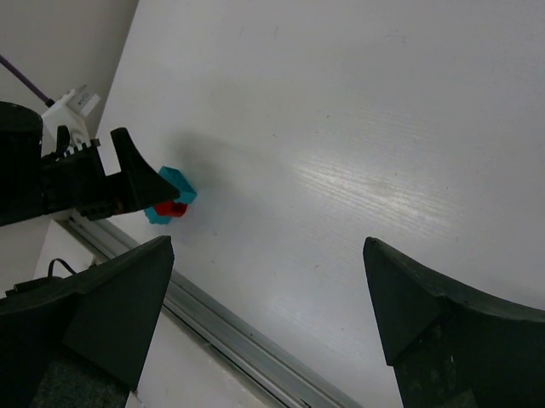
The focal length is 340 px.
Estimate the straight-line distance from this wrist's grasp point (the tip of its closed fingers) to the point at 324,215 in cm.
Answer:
24.6

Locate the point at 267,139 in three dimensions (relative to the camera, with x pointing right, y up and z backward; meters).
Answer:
(-0.016, 0.082, -0.445)

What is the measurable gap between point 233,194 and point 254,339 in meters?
0.19

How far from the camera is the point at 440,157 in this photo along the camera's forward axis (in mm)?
330

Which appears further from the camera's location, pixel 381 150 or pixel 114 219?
pixel 114 219

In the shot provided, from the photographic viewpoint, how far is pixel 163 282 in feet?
0.45

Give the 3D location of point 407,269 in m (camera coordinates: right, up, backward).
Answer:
(0.039, -0.021, -0.102)

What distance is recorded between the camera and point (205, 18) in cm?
54.3

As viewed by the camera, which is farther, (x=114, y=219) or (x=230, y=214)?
(x=114, y=219)

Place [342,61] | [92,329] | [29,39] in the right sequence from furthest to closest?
[29,39]
[342,61]
[92,329]

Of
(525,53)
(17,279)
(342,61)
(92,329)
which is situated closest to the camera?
(92,329)

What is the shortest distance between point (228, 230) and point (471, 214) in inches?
11.55

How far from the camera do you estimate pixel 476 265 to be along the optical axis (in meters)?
0.30

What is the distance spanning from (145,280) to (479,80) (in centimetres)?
34.5

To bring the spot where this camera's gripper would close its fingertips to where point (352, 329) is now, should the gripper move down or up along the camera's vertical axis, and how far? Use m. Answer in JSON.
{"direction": "down", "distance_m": 0.118}

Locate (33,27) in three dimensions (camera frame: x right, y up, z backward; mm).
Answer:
(-440, 311, -590)

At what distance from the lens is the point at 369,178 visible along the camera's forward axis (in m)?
0.37

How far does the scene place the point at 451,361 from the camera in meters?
0.07

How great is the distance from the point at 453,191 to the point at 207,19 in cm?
46.0

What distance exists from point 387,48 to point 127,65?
0.51 meters

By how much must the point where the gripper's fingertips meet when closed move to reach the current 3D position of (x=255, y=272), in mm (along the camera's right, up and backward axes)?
(-26, -72, -281)

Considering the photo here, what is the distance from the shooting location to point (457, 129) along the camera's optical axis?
32.4 cm

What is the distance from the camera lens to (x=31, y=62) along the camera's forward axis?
60.3cm

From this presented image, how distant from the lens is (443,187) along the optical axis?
1.068ft

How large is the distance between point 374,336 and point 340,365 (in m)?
0.05

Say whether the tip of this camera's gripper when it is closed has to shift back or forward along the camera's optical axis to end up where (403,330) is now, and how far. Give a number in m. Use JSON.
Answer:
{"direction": "back", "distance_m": 0.048}

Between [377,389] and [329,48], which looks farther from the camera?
[329,48]
